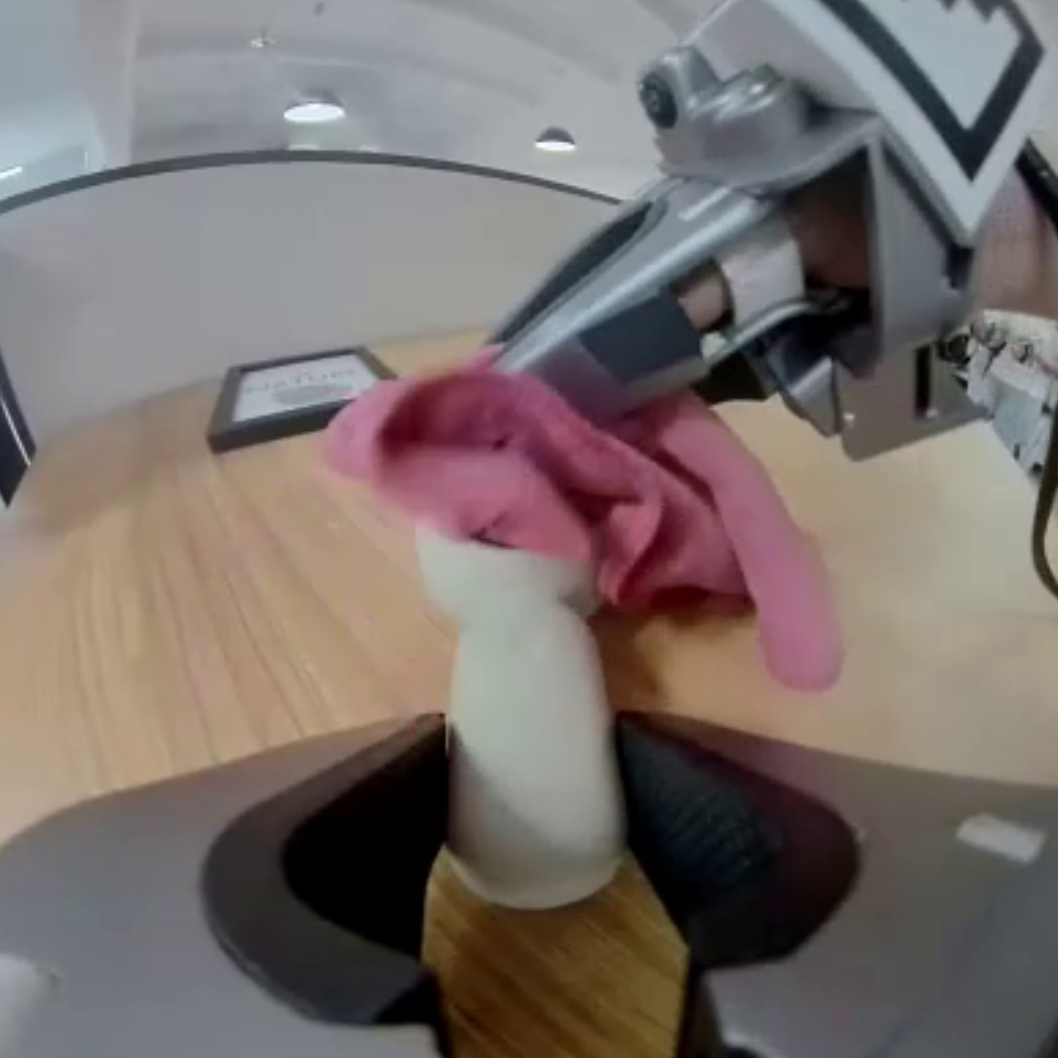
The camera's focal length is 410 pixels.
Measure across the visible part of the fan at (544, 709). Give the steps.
Physical size ≈ 3.9 cm
Edges: (447, 722), (605, 702)
Apparent size = sqrt((605 - 447)^2 + (722 - 702)^2) = 159 px
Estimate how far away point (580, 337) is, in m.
0.09
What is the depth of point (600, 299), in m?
0.09
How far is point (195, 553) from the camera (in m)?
0.16
